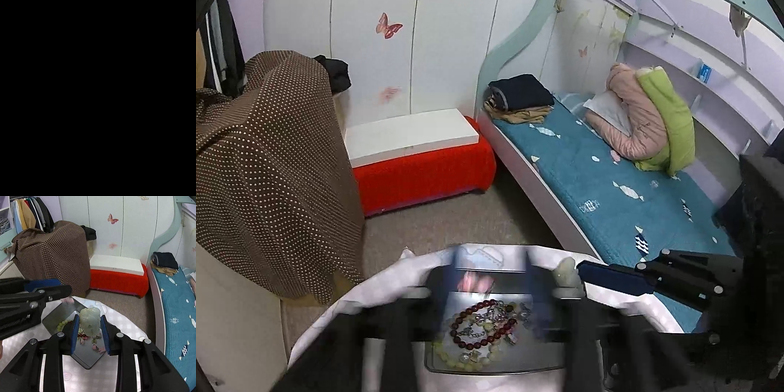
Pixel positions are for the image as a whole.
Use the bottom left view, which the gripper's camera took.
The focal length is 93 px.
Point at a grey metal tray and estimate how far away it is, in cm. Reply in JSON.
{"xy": [53, 316], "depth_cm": 20.6}
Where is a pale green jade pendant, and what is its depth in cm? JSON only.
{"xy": [89, 321], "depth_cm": 11.8}
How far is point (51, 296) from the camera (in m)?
0.099
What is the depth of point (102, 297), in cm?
117.5
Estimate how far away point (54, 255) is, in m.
0.506
